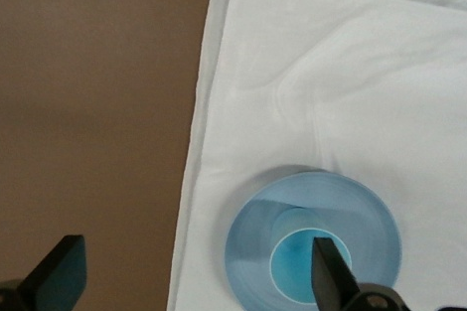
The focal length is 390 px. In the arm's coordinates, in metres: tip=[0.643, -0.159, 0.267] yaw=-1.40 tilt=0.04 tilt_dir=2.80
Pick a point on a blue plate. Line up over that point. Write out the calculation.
Blue plate: pixel (351, 213)
Where the gripper would land: (218, 140)
Gap right in the picture ≈ 0.149 m
Gap up in the picture ≈ -0.084 m
Picture right, in the arm's axes = (cos(yaw), sin(yaw)) = (cos(-1.40), sin(-1.40)) = (0.170, -0.985)
Picture up, in the arm's axes = (-sin(yaw), cos(yaw)) = (0.985, 0.170)
Move = gap right × picture right + gap up × picture up = 0.149 × (0.170, -0.985) + (-0.084) × (0.985, 0.170) = (-0.057, -0.161) m
Goal = tip + move = (0.643, -0.159) + (-0.057, -0.161) = (0.586, -0.320) m
Length of the move = √((-0.057)² + (-0.161)²) = 0.171 m
Lined up before the move (within 0.02 m)? 0.171 ≥ 0.02, so no
